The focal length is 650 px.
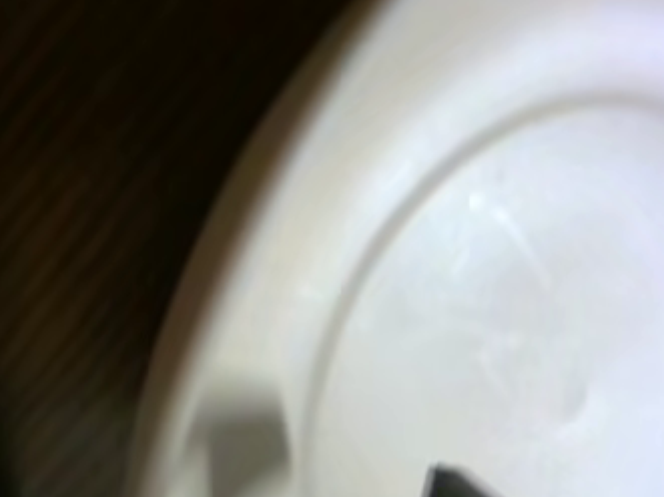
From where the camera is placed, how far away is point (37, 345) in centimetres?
8.5

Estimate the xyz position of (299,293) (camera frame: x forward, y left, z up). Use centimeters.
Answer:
(9.4, 0.5, -0.7)

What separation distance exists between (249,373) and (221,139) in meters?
0.034

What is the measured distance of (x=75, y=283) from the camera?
8.6 cm

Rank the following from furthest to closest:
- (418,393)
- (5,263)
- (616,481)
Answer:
(616,481) → (418,393) → (5,263)

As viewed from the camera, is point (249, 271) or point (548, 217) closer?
point (249, 271)

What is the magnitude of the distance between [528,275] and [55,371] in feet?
0.250

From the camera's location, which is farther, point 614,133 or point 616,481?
point 616,481

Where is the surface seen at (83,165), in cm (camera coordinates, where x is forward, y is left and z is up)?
(8.4, 3.3, 1.1)

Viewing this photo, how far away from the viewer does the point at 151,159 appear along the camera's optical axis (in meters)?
0.088

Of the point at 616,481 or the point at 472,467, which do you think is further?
the point at 616,481

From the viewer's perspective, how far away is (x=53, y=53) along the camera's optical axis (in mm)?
79

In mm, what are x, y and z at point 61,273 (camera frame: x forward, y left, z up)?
(85, 37, -3)

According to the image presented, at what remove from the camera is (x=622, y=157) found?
11.8cm

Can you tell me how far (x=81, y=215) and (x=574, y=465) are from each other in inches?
4.03

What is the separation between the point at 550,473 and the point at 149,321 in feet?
0.267

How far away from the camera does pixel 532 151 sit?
0.357ft

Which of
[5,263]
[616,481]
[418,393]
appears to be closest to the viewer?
[5,263]

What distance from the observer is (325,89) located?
9.2 cm

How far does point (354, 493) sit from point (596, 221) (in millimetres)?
61

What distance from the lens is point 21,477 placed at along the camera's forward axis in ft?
0.286

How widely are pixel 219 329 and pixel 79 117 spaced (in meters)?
0.035

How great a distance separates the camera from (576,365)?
124mm
